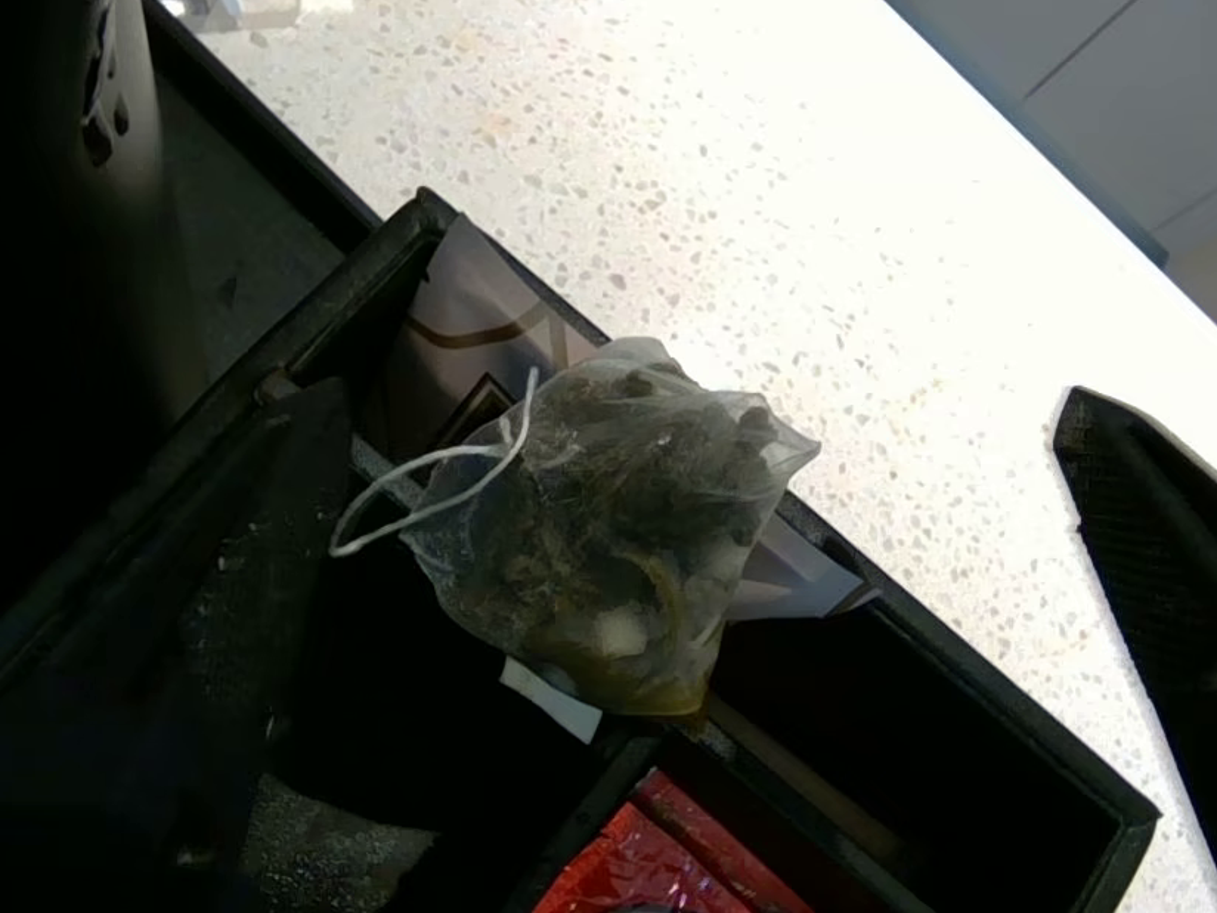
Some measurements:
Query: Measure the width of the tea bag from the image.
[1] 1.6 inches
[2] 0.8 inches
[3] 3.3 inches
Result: 1
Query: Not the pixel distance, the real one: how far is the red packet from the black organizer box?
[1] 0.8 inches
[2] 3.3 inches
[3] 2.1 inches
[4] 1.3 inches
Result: 2
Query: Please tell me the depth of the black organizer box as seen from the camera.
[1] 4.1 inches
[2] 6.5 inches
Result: 2
